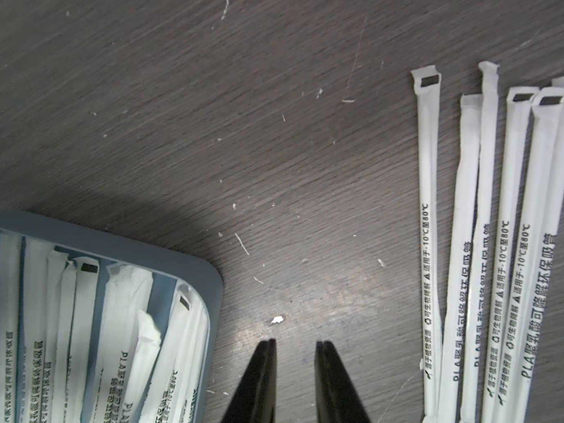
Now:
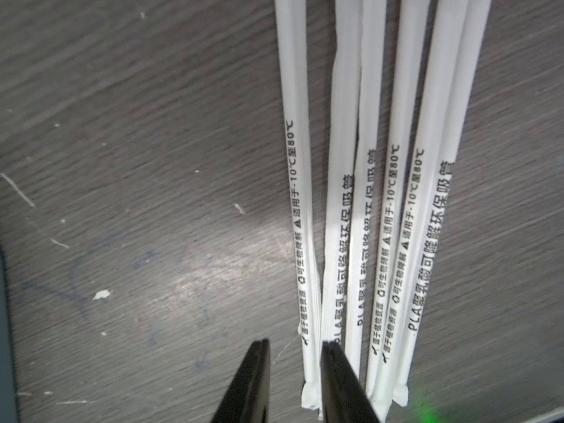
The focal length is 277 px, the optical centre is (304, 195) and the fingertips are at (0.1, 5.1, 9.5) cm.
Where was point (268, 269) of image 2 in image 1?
[399, 310]
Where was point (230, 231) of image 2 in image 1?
[373, 279]
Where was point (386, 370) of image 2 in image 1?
[502, 413]
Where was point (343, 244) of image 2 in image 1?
[463, 295]
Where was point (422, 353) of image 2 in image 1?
[536, 403]
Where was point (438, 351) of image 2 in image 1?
[552, 404]
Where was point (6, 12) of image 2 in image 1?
[259, 145]
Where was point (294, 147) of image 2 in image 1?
[428, 221]
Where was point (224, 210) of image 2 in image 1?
[370, 263]
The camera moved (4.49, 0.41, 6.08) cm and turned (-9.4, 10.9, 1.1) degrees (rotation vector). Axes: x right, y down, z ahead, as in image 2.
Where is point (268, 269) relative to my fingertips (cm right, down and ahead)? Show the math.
Same point in image 1: (399, 310)
Lens distortion: small
Corrected for the turn = (399, 310) rotated by (9.4, -10.9, -1.1) degrees = (341, 255)
Disparity in x = 341 - 268 = 73 px
Pixels from centre = 341 - 304 = 37 px
Depth = (focal length * move right - pixels from centre * move ahead) / disparity = (277 * 4.49 - 37 * 6.08) / 73 = (1243.73 - 224.96) / 73 = 1018.77 / 73 = 14.0 cm
Right of the camera ~ -1.8 cm
Down from the camera ~ 3.5 cm
Offset = (right, down, depth) - fingertips = (-1.8, 3.5, 14.0) - (0.1, 5.1, 9.5) = (-1.9, -1.6, 4.5) cm
Between the fingers? no
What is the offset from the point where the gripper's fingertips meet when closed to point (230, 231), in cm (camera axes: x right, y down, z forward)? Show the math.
Same point in image 1: (373, 279)
Lens distortion: small
Corrected for the turn = (373, 279) rotated by (9.4, -10.9, -1.1) degrees = (319, 229)
Disparity in x = 319 - 230 = 89 px
Pixels from centre = 319 - 304 = 15 px
Depth = (focal length * move right - pixels from centre * move ahead) / disparity = (277 * 4.49 - 15 * 6.08) / 89 = (1243.73 - 91.2) / 89 = 1152.53 / 89 = 12.9 cm
Right of the camera ~ -3.4 cm
Down from the camera ~ 1.5 cm
Offset = (right, down, depth) - fingertips = (-3.4, 1.5, 12.9) - (0.1, 5.1, 9.5) = (-3.5, -3.6, 3.4) cm
Between the fingers? no
